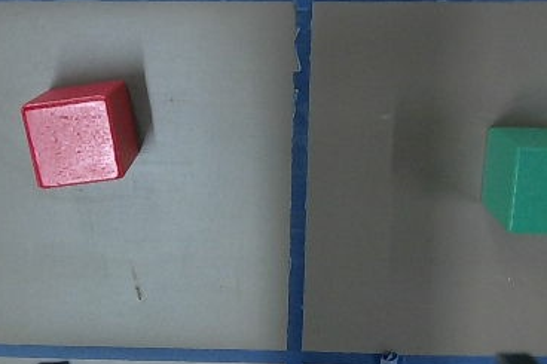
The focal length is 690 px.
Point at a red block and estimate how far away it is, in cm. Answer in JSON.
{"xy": [82, 135], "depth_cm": 37.5}
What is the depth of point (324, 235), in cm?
43.7
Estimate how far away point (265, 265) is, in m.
0.444
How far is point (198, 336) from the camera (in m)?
0.458
